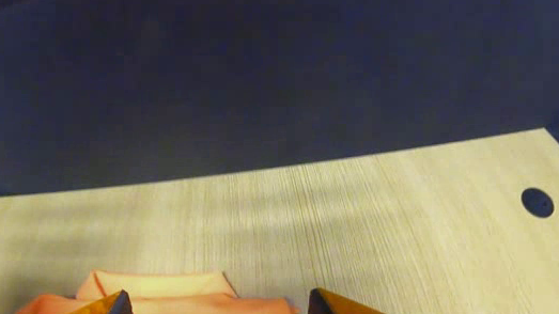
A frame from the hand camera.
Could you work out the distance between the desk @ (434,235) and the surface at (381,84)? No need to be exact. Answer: Approx. 201mm.
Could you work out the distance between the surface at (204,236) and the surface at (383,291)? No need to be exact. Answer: Approx. 207mm.
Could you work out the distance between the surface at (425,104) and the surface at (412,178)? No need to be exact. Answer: Approx. 109mm.
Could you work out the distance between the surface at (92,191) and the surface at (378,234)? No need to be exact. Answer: Approx. 388mm.
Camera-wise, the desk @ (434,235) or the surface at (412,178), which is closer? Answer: The desk @ (434,235).
